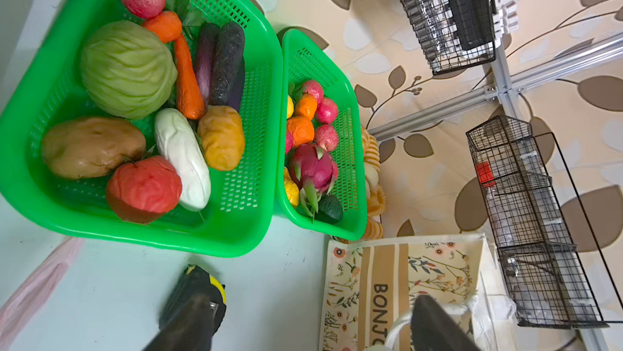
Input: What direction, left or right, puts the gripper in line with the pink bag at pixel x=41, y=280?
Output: It's left for the pink bag at pixel x=41, y=280.
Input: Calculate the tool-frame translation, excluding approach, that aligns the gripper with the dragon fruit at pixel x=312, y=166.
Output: Move 0.4 cm right and 15.9 cm down.
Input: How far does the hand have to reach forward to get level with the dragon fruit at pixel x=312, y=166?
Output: The dragon fruit at pixel x=312, y=166: 38.2 cm.
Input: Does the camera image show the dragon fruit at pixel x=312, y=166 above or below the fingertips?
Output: The dragon fruit at pixel x=312, y=166 appears above the fingertips in the camera image.
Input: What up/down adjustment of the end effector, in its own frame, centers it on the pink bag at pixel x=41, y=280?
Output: You'd move 12.7 cm down.
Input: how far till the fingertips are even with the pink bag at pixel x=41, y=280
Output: Close to 12.3 cm.
